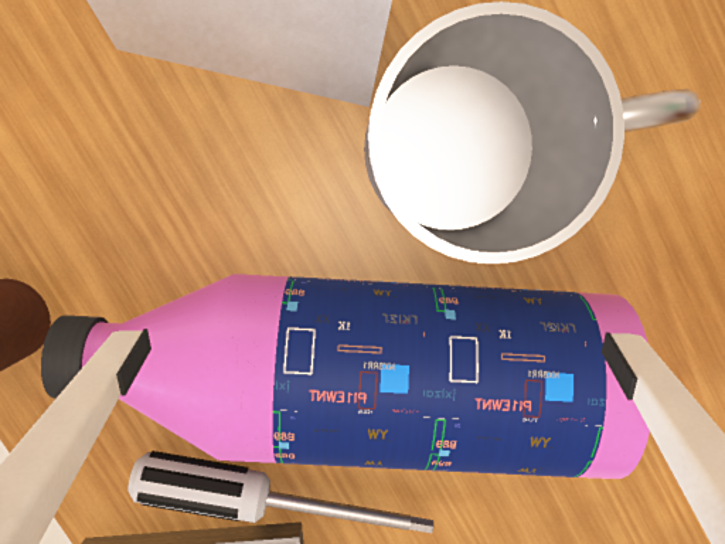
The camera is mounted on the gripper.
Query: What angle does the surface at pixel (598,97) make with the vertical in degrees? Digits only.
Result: 0
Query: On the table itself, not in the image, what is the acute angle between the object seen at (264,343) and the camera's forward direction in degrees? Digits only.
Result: 82
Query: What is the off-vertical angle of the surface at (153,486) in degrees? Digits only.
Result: 84
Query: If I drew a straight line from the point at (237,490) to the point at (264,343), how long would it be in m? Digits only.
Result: 0.086
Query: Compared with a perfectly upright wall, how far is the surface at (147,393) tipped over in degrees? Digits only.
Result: 60
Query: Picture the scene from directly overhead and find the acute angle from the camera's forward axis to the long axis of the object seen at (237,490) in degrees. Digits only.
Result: 74
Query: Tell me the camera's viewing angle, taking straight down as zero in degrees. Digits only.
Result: 9
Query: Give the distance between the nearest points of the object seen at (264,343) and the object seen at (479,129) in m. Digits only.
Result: 0.015
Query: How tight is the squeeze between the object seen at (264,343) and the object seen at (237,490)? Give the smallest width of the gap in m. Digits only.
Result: 0.022
